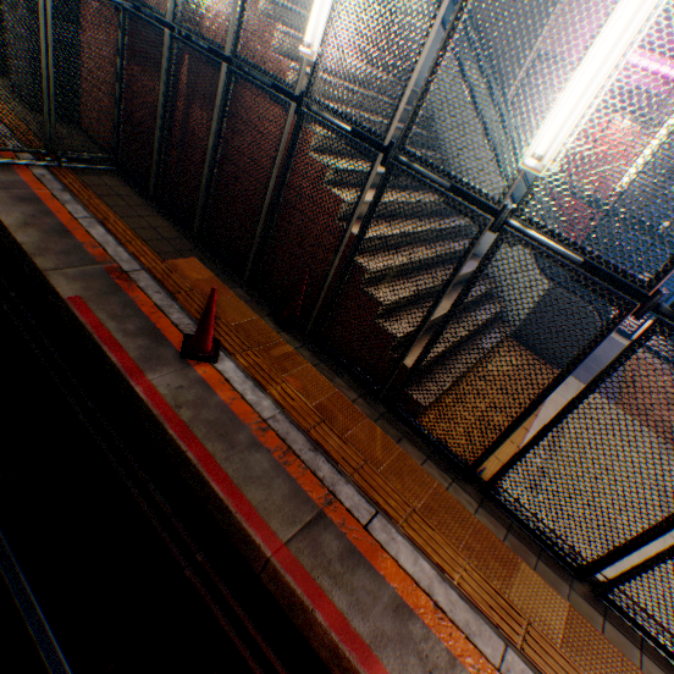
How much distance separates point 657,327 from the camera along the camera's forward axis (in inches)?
115

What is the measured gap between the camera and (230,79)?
15.9 feet

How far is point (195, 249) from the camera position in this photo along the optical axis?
599 cm

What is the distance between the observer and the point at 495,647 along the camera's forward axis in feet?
10.1

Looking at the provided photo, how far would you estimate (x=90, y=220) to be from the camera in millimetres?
5547

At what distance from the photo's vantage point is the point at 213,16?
16.6 feet

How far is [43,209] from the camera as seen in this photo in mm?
5346

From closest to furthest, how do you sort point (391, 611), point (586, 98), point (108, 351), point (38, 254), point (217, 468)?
point (586, 98) < point (391, 611) < point (217, 468) < point (108, 351) < point (38, 254)

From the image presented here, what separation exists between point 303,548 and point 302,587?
28 cm

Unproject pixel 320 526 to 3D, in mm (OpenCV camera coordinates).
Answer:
(-142, 1615, 3323)

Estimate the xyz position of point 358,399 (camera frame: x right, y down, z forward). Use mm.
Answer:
(255, 760, 4725)

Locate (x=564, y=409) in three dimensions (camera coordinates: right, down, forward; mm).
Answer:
(2003, 640, 3462)

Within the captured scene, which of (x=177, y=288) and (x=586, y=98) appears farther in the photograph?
(x=177, y=288)

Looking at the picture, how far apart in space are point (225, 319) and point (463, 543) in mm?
3625

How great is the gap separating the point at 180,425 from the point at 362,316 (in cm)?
243

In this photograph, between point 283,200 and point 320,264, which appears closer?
point 320,264

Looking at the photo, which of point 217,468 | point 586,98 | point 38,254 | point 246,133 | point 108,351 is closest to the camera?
point 586,98

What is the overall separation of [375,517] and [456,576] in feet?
2.73

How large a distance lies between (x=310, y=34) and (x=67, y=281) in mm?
3723

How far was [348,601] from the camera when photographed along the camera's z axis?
2.95 meters

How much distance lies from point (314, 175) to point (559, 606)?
5120 millimetres

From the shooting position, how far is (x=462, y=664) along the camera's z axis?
2910mm

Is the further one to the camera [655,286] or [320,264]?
[320,264]
